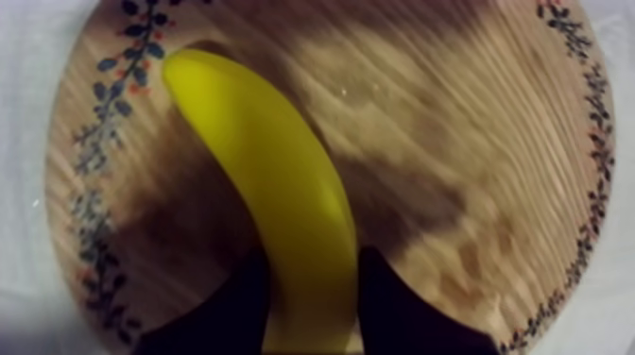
Prompt: Do you have the yellow toy banana in sight?
Response: Yes

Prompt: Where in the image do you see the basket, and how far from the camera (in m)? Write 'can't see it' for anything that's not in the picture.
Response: can't see it

